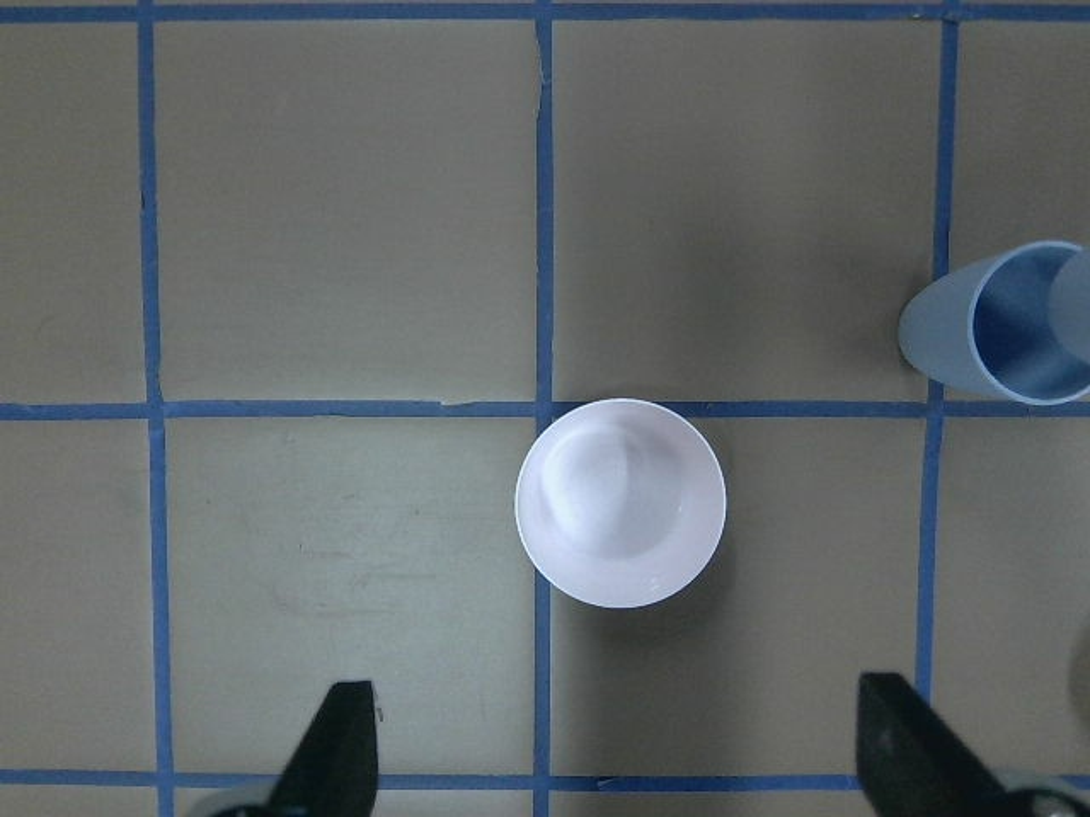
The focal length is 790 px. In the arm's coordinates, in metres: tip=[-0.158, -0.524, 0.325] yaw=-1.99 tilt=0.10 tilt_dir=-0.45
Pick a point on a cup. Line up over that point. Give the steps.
Cup: pixel (1012, 305)
Spot straight below the gripper: (573, 494)
Offset right in the image ~ 0.251 m
Offset up in the image ~ 0.108 m
Image right, in the arm's axes = (cos(yaw), sin(yaw)) = (cos(-1.99), sin(-1.99)) = (-0.407, -0.913)
Image up, in the arm's axes = (-sin(yaw), cos(yaw)) = (0.913, -0.407)
Move = offset right * image right + offset up * image up = 0.251 * (-0.407, -0.913) + 0.108 * (0.913, -0.407) = (-0.004, -0.273) m
Target = tip + move = (-0.158, -0.524) + (-0.004, -0.273) = (-0.162, -0.797) m
Length of the move = sqrt((-0.004)**2 + (-0.273)**2) = 0.273 m
Already lined up (within 0.02 m)? 0.273 >= 0.02, so no
